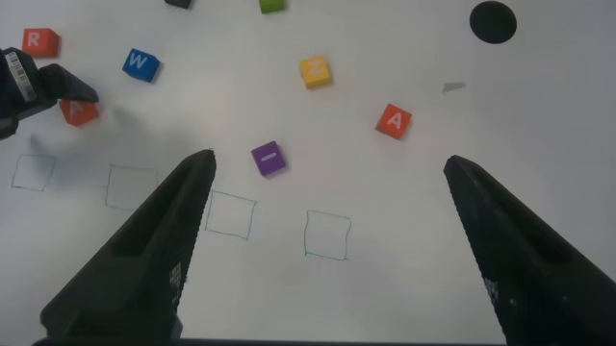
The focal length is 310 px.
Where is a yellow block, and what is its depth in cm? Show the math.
Location: (314, 70)
Edge pixels: (311, 57), (319, 86)
Span in the image = √((319 − 311)² + (86 − 57)²) = 30 px
Physical span ≈ 3.4 cm
Depth = focal length × physical span ÷ span in the image = 310 × 3.4 ÷ 30 = 35.1 cm
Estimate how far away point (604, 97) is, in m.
0.38
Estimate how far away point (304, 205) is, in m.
0.36
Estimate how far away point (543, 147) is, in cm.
36.7
